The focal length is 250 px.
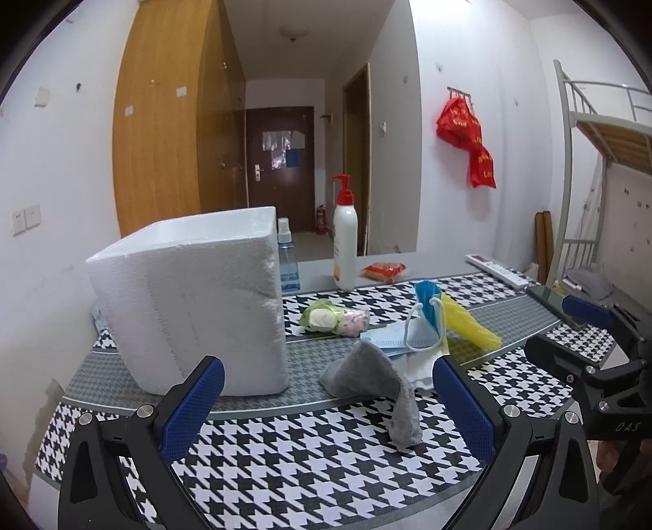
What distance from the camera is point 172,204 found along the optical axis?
3.859 feet

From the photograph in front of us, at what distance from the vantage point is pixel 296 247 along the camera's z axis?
10.743 feet

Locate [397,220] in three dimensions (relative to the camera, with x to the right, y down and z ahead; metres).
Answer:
(0.494, -0.448, 1.696)

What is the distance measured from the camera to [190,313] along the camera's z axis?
0.589ft

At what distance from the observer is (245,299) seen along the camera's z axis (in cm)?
18.5

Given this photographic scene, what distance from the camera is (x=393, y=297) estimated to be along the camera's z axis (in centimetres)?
42.5

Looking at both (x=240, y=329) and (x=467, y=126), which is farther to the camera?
(x=467, y=126)

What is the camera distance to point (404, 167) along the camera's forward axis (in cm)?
148.9

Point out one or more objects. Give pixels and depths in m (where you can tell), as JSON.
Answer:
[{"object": "white foam box", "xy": [191, 305], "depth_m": 0.177}, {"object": "white pump bottle", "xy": [344, 239], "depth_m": 0.409}, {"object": "grey sock", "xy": [377, 383], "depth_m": 0.211}, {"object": "yellow foam net", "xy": [468, 321]}]

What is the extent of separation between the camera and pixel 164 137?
1.000 m

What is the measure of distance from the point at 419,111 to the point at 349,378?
1546 mm

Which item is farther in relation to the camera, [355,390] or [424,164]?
[424,164]

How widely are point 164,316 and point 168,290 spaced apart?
25 mm

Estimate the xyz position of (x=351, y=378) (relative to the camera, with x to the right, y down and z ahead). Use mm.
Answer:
(21, 85, 212)

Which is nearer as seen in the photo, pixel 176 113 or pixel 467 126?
pixel 176 113

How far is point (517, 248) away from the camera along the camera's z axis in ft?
5.633

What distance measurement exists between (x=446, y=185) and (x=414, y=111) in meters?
0.515

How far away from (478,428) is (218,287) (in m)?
0.181
